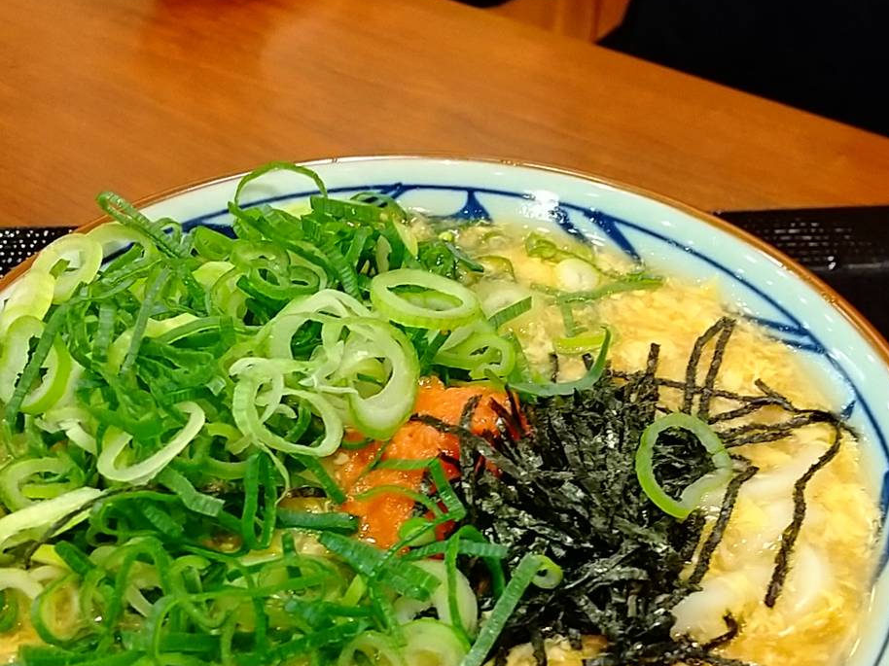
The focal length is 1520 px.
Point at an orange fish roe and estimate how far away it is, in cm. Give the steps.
Location: (406, 446)
Endpoints: (354, 514), (478, 385)
Size in pixels = √((478 − 354)² + (514 − 385)²) = 179 px
Actual size ≈ 3.5 cm
Depth = focal length × actual size / size in pixels = 1520 × 3.5 / 179 = 29.7 cm
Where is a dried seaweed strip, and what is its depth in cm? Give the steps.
Location: (797, 519)
Endpoints: (767, 607), (838, 423)
Size in pixels = √((838 − 767)² + (607 − 423)²) = 197 px
Actual size ≈ 3.8 cm
Depth = focal length × actual size / size in pixels = 1520 × 3.8 / 197 = 29.3 cm
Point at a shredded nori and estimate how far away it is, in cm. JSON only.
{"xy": [614, 518], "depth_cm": 28.5}
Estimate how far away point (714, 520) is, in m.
0.296
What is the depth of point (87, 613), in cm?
26.7
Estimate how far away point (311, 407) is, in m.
0.290
